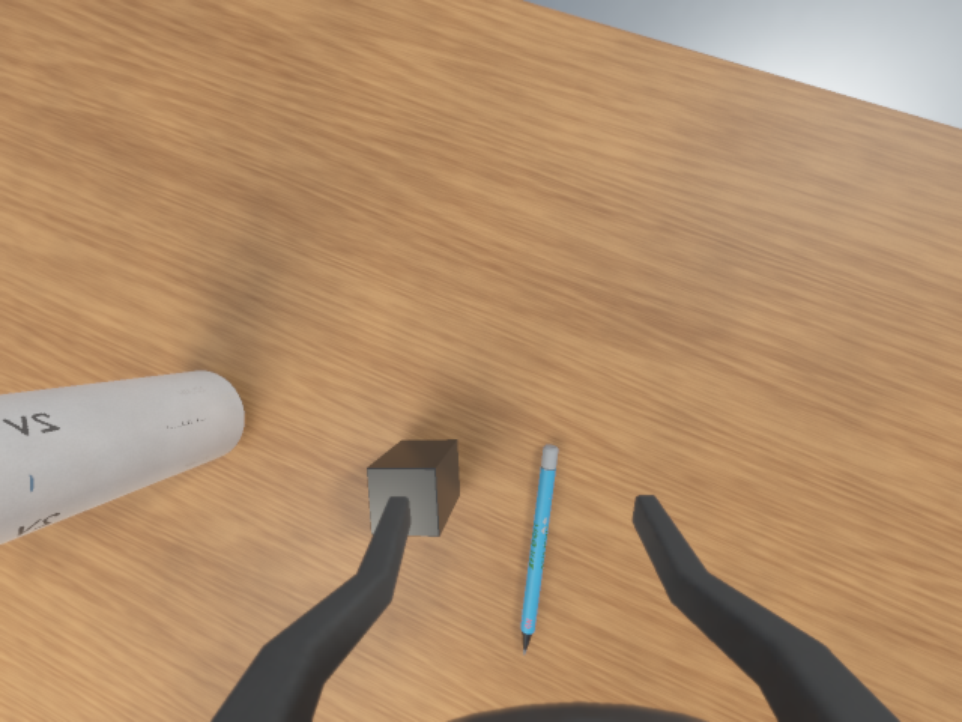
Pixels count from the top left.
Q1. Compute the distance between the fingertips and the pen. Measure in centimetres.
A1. 10 cm

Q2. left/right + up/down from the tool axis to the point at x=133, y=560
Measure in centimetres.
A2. 24 cm left / 13 cm down

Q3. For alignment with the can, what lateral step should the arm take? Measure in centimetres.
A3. 16 cm left

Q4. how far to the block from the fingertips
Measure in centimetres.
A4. 7 cm

